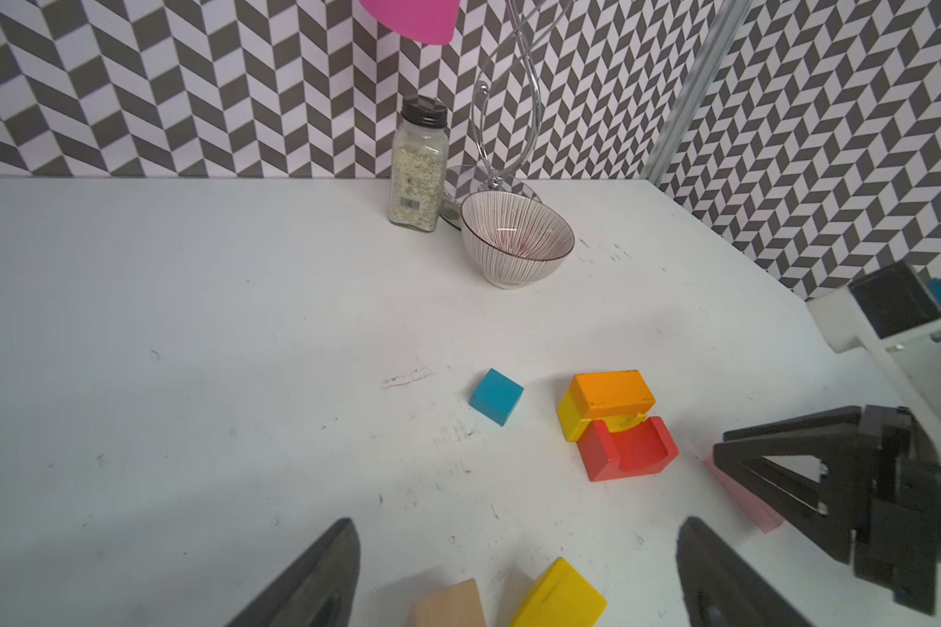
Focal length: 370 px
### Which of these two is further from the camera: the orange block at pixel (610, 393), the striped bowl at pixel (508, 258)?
striped bowl

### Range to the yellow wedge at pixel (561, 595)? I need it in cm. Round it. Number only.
19

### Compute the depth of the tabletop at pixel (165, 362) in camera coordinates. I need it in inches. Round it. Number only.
9

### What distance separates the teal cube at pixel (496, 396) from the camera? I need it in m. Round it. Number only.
0.28

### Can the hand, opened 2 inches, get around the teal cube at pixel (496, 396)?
Yes

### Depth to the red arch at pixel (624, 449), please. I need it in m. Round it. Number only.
0.28

